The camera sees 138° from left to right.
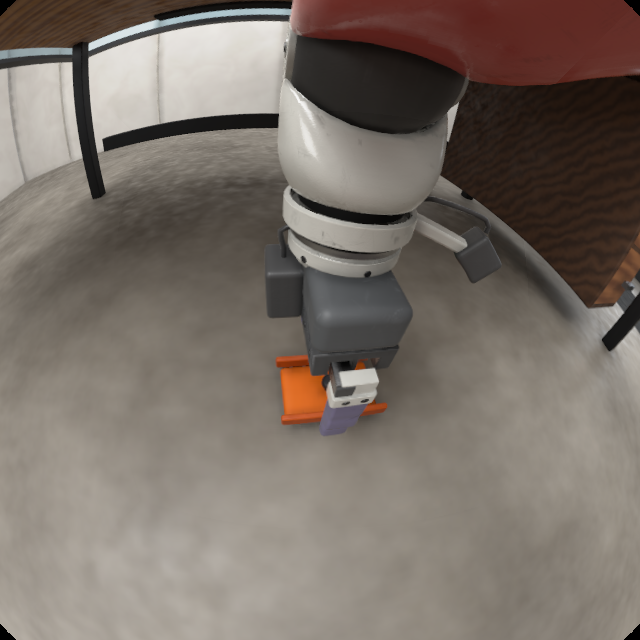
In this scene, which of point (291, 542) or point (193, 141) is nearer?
point (291, 542)

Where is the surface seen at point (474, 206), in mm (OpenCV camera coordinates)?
(749, -550, 1058)

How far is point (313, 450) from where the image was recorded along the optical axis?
0.289 metres

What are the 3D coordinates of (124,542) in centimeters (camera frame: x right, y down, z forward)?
(-22.2, 25.3, 16.6)

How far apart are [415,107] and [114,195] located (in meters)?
1.246

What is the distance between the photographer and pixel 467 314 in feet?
1.607

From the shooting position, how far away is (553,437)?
0.995ft

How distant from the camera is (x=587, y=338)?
499 mm

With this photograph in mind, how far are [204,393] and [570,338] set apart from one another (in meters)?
0.841

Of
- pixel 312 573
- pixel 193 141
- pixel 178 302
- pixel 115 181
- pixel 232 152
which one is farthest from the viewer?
pixel 193 141

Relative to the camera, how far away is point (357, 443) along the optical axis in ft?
0.985

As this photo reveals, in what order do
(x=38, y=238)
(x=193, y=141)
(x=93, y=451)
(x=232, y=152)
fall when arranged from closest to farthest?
(x=93, y=451) → (x=38, y=238) → (x=232, y=152) → (x=193, y=141)

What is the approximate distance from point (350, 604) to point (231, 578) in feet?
0.418

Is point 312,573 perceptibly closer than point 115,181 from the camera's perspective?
Yes

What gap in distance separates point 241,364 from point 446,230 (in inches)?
12.30

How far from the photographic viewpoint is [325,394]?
0.331 m

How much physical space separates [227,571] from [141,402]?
0.789 feet

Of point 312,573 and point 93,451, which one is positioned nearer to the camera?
point 312,573

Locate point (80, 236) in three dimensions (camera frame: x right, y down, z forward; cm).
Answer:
(-76.1, -26.5, 57.2)

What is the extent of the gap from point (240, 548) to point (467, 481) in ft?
0.939

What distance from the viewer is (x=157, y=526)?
19.3cm

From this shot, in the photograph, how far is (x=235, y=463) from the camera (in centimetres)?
26.6

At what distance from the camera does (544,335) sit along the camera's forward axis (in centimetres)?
47.9
